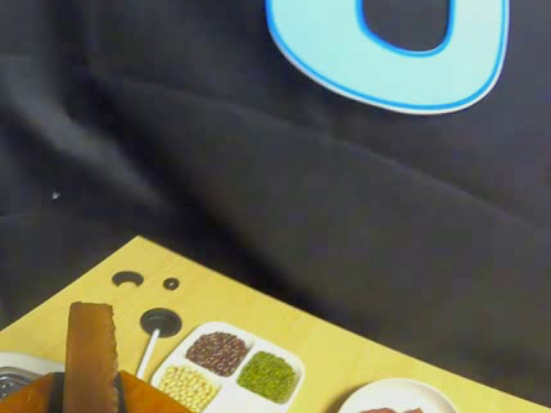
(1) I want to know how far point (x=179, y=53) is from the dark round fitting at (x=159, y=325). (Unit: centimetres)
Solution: 41.7
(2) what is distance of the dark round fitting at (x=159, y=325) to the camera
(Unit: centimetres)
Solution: 50.1
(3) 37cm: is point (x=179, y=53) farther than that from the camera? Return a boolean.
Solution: true
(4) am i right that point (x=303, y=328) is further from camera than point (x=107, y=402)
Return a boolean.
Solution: true
